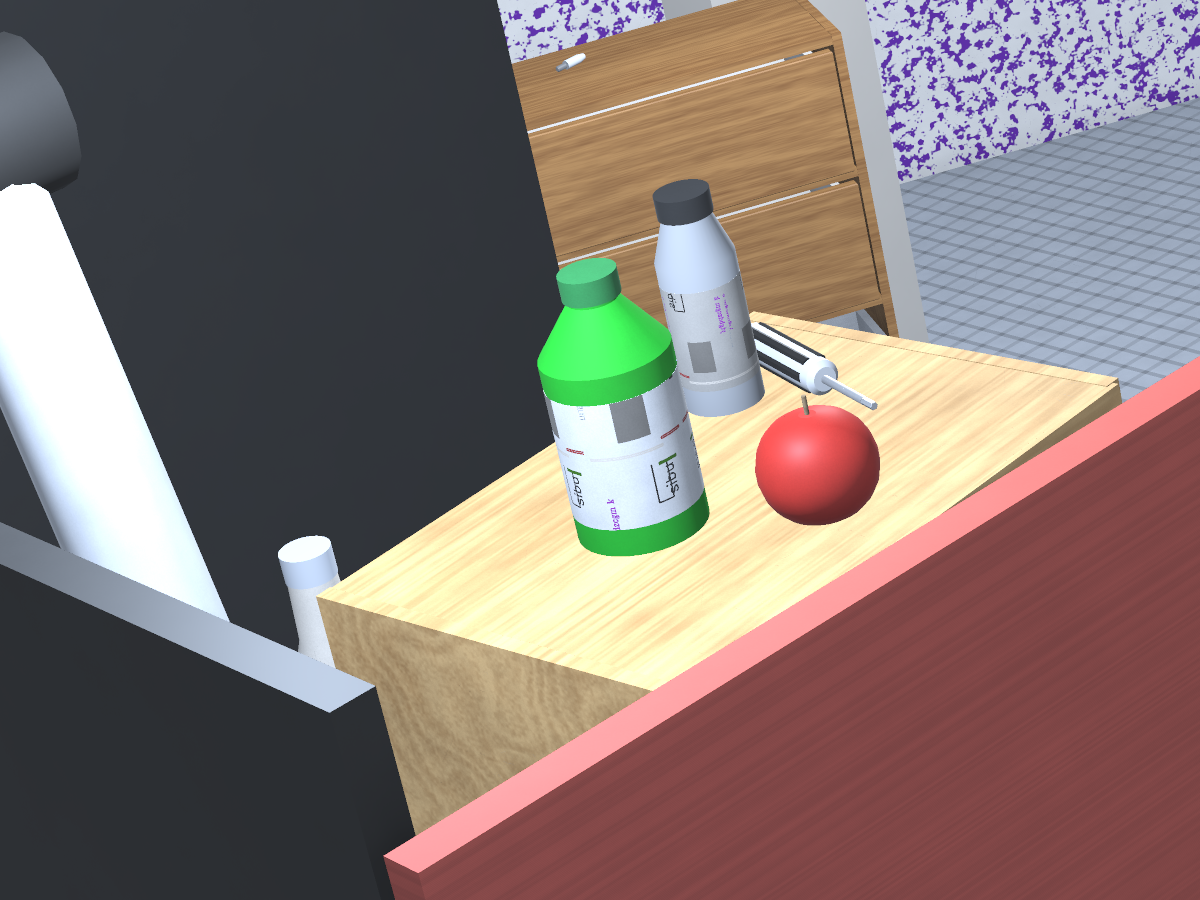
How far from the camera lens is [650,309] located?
3487mm

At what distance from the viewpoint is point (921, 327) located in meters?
4.18

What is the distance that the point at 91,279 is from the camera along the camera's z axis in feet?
7.80

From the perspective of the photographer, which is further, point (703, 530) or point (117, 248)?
point (117, 248)

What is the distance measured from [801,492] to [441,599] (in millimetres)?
189

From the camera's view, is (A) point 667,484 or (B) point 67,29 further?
(B) point 67,29

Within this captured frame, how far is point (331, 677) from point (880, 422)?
0.70 meters

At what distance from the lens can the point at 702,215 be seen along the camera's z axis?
1957 millimetres

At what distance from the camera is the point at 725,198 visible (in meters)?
3.46

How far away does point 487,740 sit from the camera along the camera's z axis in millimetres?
1857

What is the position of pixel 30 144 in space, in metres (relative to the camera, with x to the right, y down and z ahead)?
(-0.272, -0.146, 1.804)

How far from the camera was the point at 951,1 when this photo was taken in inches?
187.84

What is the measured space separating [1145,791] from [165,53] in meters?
1.07

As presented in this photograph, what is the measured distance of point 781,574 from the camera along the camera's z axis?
5.980ft

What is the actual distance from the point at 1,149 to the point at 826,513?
17.05 inches

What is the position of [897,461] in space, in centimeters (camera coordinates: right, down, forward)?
(15.0, 0.6, 190.6)

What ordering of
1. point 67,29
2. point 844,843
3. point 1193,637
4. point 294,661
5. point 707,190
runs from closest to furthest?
point 294,661
point 844,843
point 1193,637
point 707,190
point 67,29
